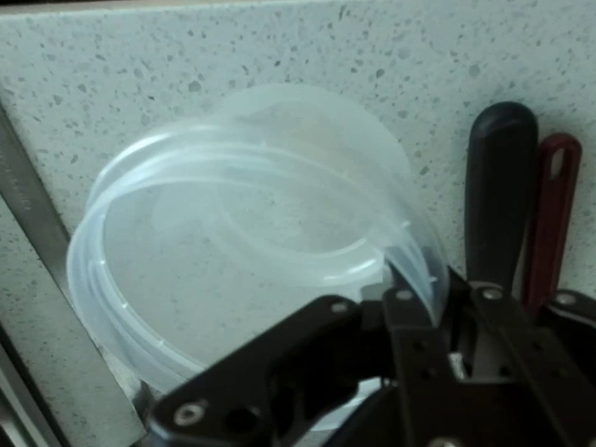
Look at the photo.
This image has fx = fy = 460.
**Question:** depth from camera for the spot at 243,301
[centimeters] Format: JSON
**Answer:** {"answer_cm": 25.5}

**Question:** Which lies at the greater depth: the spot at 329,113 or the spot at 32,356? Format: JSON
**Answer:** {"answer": "spot at 32,356"}

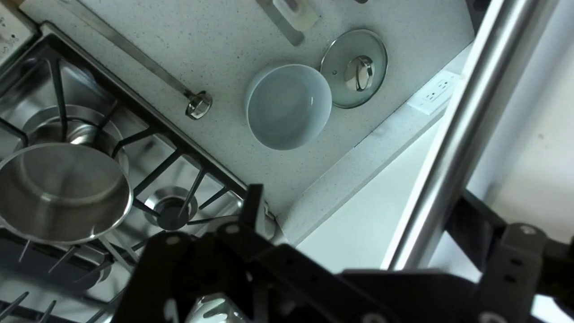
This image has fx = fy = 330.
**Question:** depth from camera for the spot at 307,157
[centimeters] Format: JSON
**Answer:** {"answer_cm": 78.7}

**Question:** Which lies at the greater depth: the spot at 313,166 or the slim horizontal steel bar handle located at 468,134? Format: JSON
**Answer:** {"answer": "spot at 313,166"}

